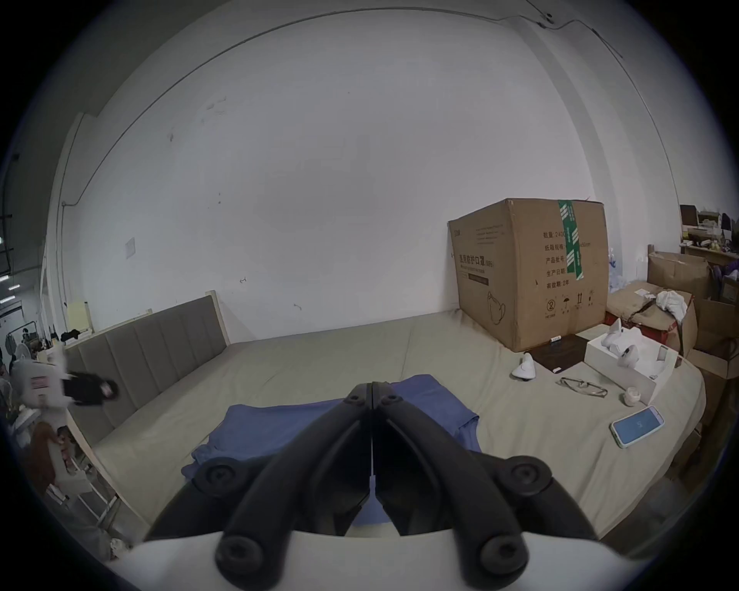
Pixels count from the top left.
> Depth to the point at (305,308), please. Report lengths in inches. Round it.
49 in
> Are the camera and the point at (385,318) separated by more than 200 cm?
nope
